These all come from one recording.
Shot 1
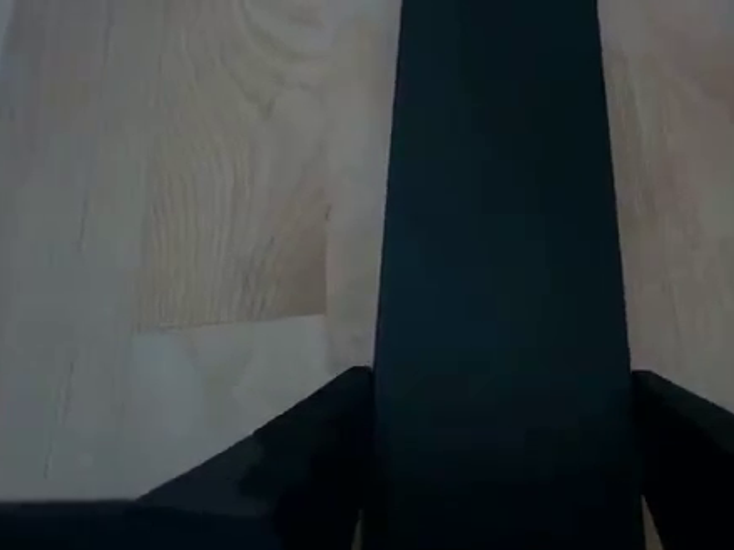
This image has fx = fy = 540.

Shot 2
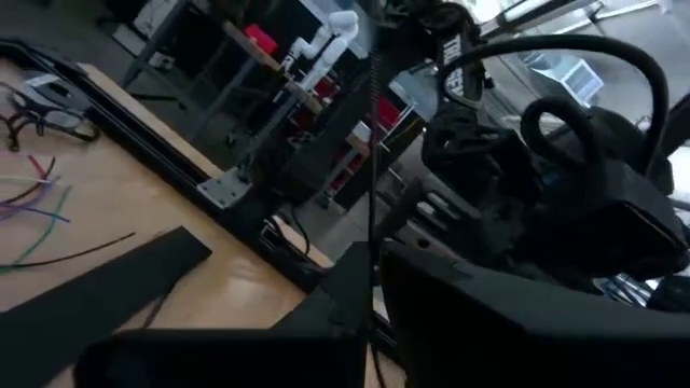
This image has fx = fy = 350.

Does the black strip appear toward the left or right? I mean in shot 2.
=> left
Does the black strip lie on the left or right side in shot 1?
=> right
